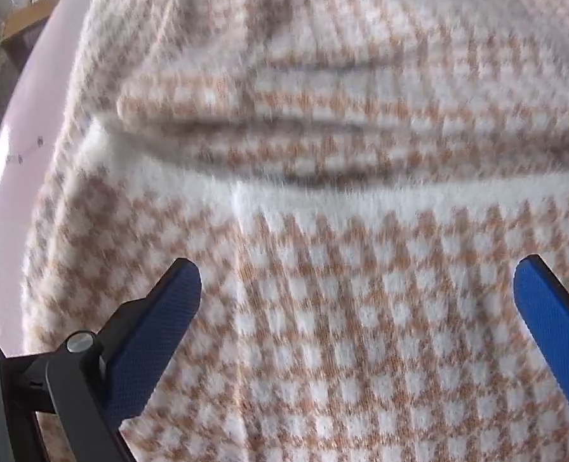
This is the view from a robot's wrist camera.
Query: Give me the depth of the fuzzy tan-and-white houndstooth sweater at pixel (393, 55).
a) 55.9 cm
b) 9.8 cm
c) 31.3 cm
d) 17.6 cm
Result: d
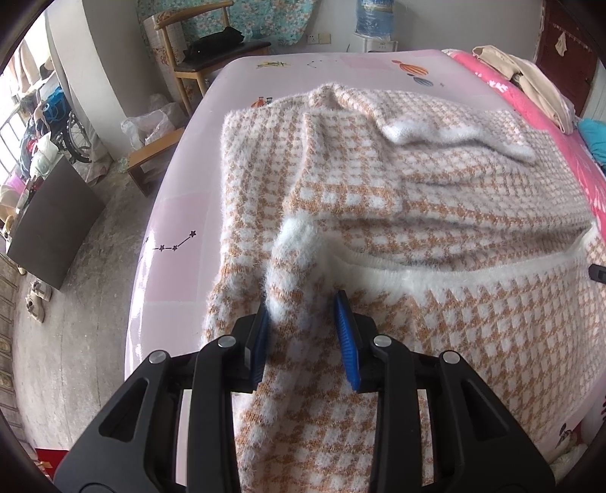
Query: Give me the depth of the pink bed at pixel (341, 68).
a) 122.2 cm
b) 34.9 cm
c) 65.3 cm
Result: b
